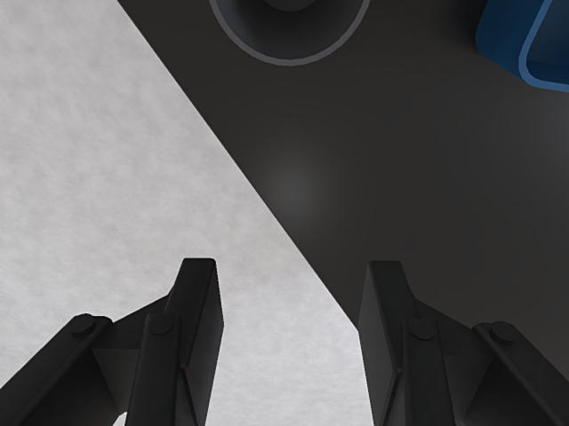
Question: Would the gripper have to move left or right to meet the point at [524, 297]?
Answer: right

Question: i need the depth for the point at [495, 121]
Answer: 0.293 meters

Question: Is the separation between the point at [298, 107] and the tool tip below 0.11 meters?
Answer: no

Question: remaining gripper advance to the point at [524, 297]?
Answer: 0.224 meters

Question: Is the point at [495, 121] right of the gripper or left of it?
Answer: right

